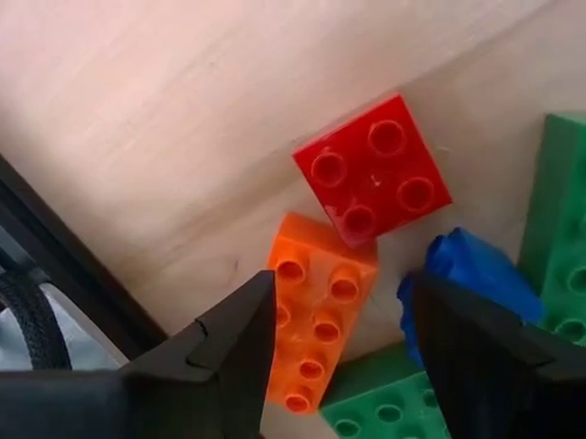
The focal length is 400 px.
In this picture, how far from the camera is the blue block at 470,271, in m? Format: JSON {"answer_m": 0.10}
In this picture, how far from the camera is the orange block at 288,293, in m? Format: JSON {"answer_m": 0.12}
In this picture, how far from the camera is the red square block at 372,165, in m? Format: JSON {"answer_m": 0.10}
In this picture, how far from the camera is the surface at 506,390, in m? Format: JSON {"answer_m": 0.06}
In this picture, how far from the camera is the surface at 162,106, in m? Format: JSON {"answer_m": 0.13}
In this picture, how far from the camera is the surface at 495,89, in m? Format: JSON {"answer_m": 0.11}
